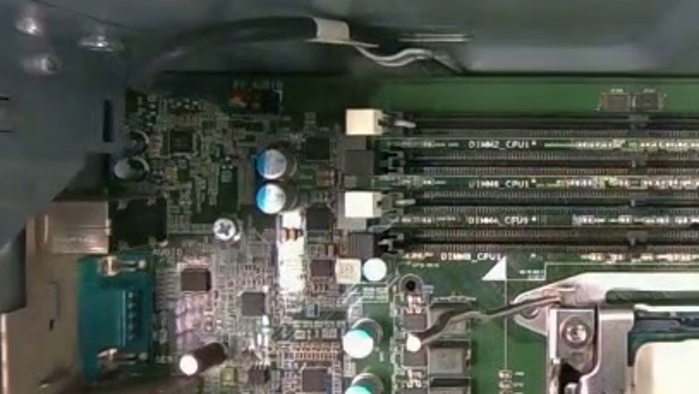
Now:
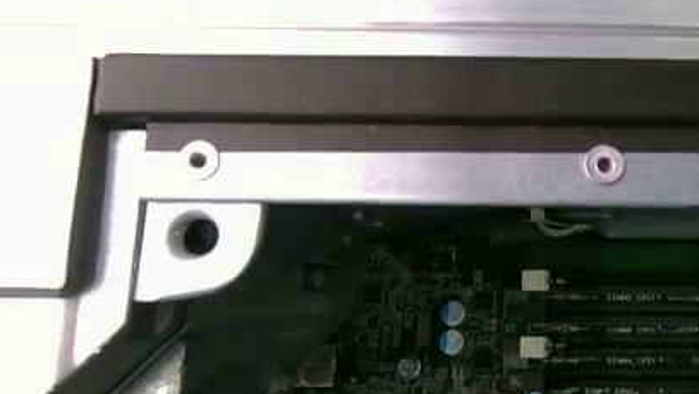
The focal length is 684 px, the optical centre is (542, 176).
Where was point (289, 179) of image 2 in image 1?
out of view
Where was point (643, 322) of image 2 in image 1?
[513, 174]
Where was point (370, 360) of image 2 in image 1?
[183, 220]
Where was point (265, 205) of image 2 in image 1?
out of view
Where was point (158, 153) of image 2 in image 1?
out of view
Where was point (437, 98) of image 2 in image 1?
moved
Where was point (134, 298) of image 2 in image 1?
out of view
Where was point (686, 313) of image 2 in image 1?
[565, 164]
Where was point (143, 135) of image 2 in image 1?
out of view
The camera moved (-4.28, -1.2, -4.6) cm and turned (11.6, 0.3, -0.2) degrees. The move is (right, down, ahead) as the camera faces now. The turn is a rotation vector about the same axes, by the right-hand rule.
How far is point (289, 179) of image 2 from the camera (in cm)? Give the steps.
Match in image 1: out of view, so can't triangulate
Depth: about 8.3 cm
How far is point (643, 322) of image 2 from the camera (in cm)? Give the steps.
Match in image 1: (513, 174)
Lens distortion: small
Corrected for the turn = (513, 174) rotated by (-11.6, -0.3, 0.2) degrees = (509, 314)
Disparity in x = 509 - 643 = -134 px
Pixels from centre = 509 - 542 = -33 px
Depth = (focal length * move right - pixels from centre * move ahead) / disparity = (684 * (-4.28) - (-33) * (-4.6)) / (-134) = (-2927.52 - 151.8) / (-134) = -3079.32 / (-134) = 23.0 cm
